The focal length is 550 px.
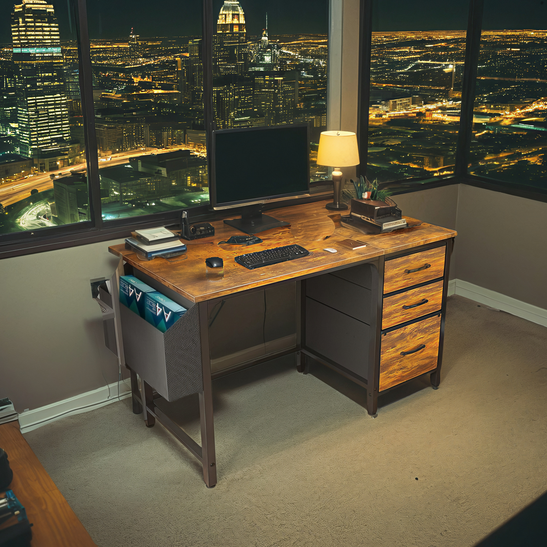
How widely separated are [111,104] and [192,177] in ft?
1.86

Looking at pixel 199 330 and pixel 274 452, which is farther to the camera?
pixel 274 452

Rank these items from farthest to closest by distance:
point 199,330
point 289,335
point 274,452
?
point 289,335 > point 274,452 > point 199,330

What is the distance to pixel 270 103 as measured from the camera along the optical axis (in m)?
3.12

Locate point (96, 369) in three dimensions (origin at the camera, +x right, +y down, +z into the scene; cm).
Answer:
(-92, 50, 285)

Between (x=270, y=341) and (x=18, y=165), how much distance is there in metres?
1.71

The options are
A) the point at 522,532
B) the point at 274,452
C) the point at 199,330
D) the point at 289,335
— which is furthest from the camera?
the point at 289,335

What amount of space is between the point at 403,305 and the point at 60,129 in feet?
6.03

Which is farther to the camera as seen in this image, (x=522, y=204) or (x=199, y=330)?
(x=522, y=204)

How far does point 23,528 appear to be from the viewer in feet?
4.72

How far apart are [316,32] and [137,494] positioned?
261cm

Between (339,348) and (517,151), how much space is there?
6.46ft

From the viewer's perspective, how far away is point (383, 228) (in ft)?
8.91

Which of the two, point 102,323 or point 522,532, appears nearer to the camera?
point 522,532

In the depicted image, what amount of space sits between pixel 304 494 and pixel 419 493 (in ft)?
1.57

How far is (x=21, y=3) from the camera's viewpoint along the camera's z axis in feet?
7.53

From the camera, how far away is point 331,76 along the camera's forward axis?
130 inches

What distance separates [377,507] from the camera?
7.22 feet

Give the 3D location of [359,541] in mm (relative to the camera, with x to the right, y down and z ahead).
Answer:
(320, 998, 2043)

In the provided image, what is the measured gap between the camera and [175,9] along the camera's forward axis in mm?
2672

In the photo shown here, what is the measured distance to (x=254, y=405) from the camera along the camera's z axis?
2900 millimetres

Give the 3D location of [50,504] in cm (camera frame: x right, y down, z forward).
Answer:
(-67, 70, 165)

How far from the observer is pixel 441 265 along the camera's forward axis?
9.21 feet
